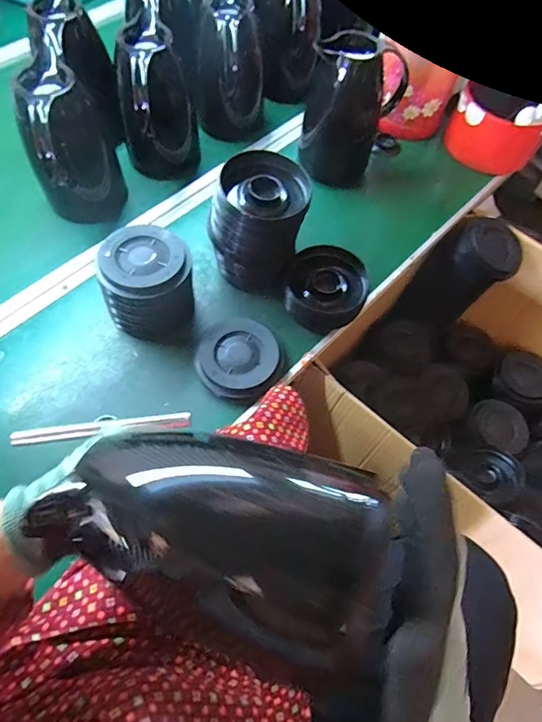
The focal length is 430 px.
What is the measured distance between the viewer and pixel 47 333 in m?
0.623

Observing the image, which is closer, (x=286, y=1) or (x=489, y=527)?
(x=489, y=527)

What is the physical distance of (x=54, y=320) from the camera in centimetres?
63.2

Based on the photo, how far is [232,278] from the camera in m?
0.690

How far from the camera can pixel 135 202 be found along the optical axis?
2.491ft

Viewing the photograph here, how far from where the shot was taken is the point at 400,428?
873mm

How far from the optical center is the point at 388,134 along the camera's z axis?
0.855 meters

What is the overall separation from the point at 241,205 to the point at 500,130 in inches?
21.60

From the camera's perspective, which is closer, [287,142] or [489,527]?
[489,527]

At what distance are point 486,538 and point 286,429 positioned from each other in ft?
1.096

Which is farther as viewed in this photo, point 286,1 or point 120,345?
point 286,1

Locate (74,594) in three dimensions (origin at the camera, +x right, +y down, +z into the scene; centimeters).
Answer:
(-17.5, 20.8, 38.6)

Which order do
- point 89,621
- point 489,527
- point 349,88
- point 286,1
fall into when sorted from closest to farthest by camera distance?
point 89,621 < point 489,527 < point 349,88 < point 286,1

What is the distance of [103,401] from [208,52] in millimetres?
600

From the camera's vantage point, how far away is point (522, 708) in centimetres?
112.1

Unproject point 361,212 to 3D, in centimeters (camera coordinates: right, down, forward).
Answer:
(16.9, -27.6, 80.4)

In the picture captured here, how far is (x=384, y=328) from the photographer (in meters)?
0.971

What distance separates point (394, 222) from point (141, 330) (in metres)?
0.496

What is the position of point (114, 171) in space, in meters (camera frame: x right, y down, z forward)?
(-0.263, -0.320, 0.729)

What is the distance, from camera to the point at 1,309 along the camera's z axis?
0.633 meters

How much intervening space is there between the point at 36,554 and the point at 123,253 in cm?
39.4

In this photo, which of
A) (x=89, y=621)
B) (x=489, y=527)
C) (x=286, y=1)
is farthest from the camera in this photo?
(x=286, y=1)
